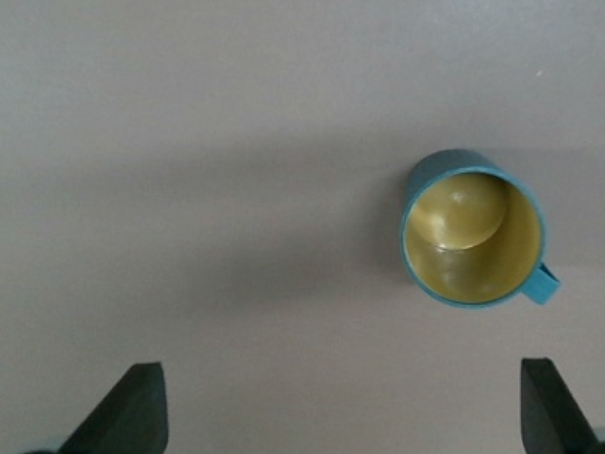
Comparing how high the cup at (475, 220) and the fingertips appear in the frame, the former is higher.
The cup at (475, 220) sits 27.4cm from the gripper's fingertips.
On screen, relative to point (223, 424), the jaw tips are higher.
